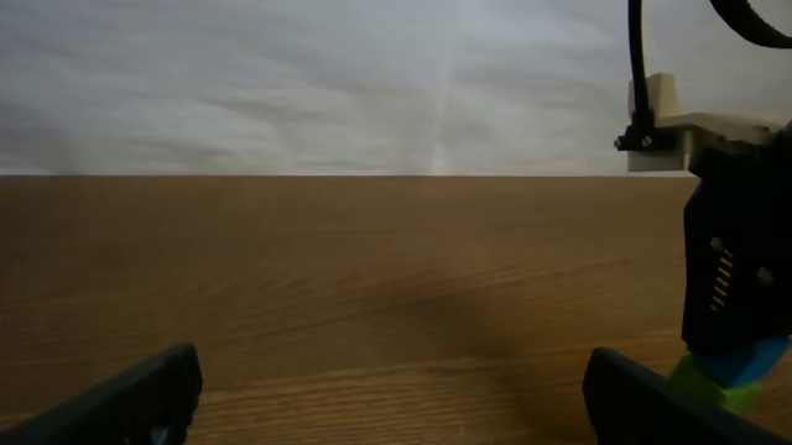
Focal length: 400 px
Give the lateral move that would center the gripper on the green cube at <735, 397>. I need it in cm. Roughly is fine. Answer in a sentence. I'd say 18 cm right.
Question for the scene: gripper goes 20 cm ahead in its facing direction — is the green cube at <735, 397> still beyond it? True or false? false
Say whether I should move up or down, in my camera's view, to point at the green cube at <735, 397>. Answer in a sentence. It's down.
